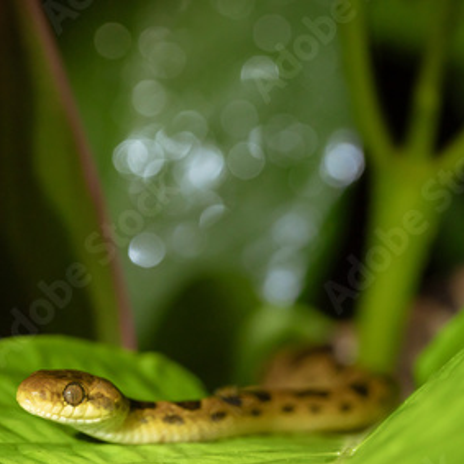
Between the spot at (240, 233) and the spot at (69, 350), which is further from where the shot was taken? spot at (240, 233)
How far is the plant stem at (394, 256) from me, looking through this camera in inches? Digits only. 12.1
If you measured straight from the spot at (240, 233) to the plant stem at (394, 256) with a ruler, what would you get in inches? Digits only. 2.0
